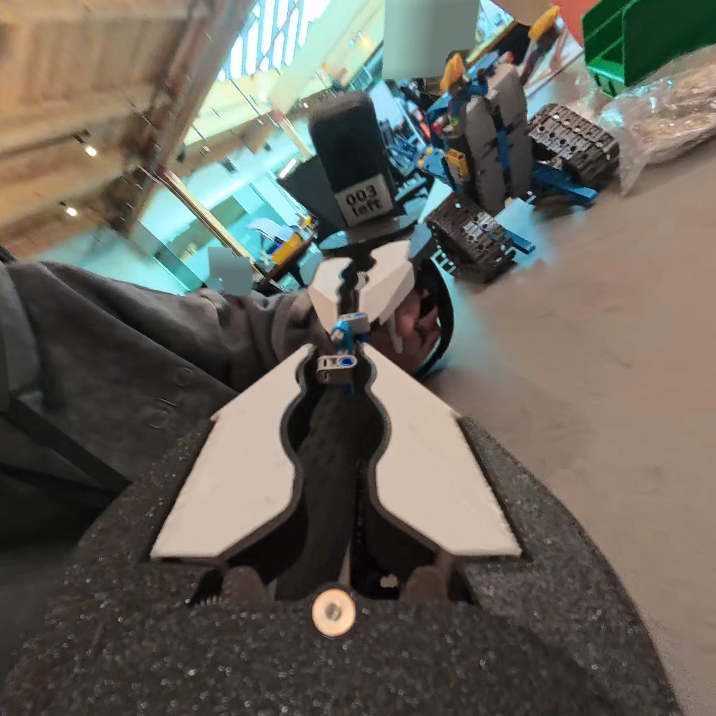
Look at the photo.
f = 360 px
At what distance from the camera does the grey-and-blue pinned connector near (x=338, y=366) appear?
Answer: 13.1 cm.
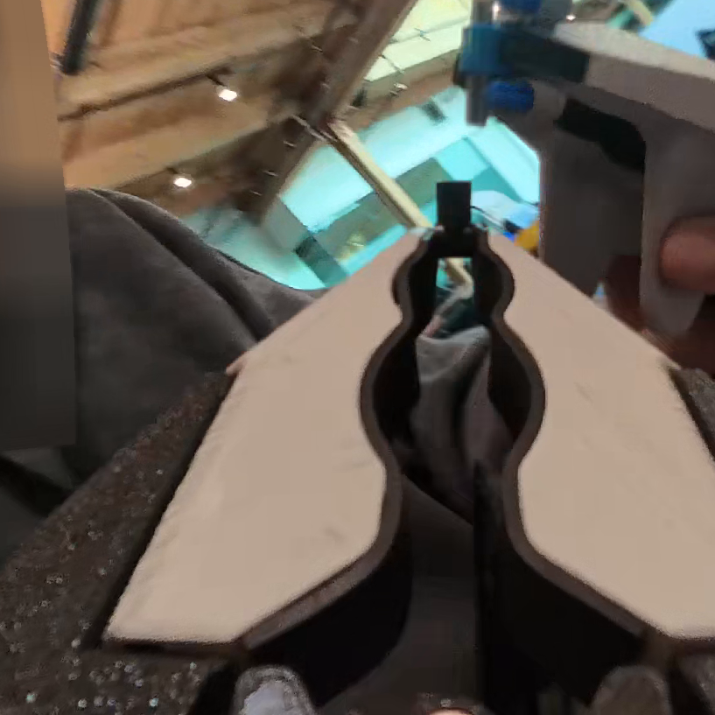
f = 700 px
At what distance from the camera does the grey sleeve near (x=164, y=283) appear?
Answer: 37.7 cm.
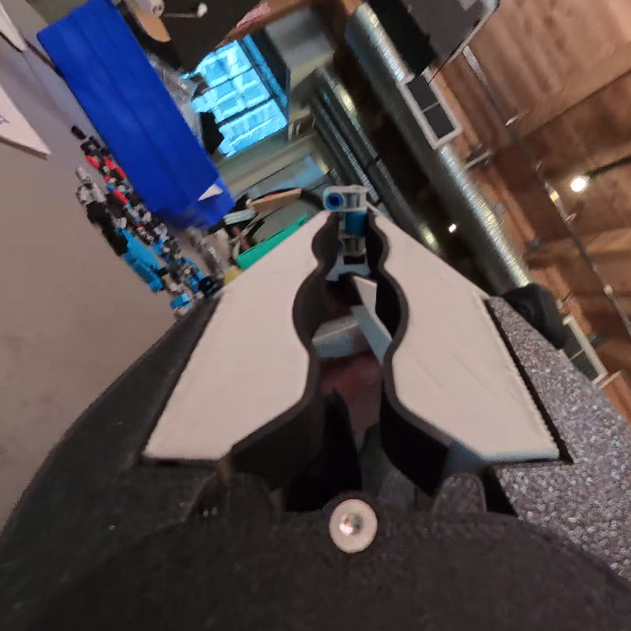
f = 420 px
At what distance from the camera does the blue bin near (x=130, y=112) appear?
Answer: 52.7 cm.
